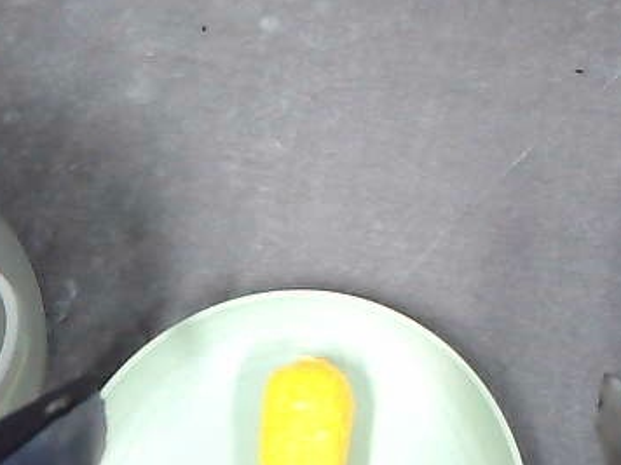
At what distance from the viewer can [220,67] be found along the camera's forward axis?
471 millimetres

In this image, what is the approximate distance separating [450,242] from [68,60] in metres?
0.256

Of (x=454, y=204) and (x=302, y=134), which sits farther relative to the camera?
(x=302, y=134)

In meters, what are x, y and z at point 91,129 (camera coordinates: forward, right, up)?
(0.457, -0.124, 0.059)

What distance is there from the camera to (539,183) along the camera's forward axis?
16.25 inches

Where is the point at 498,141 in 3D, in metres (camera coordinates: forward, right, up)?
(0.427, 0.103, 0.050)

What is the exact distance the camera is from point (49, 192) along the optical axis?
439 millimetres

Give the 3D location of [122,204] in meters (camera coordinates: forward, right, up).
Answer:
(0.431, -0.101, 0.015)

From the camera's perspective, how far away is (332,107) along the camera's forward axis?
45.0cm

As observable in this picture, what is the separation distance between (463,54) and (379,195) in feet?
0.350

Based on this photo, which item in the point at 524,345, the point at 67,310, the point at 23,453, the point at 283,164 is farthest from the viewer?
the point at 283,164

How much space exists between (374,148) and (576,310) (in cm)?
13.9

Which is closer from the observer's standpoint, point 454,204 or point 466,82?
point 454,204

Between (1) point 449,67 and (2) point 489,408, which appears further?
(1) point 449,67

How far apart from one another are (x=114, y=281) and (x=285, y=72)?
0.157 metres

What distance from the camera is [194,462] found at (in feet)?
1.172

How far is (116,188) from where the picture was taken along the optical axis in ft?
1.432

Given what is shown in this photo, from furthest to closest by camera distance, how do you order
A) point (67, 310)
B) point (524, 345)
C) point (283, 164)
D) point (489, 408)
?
point (283, 164) → point (67, 310) → point (524, 345) → point (489, 408)

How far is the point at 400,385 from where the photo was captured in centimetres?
36.0

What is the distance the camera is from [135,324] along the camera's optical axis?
1.303 feet

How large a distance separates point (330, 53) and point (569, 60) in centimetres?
13.9

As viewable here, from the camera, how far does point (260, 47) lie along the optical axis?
1.559 feet

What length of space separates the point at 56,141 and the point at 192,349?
163mm
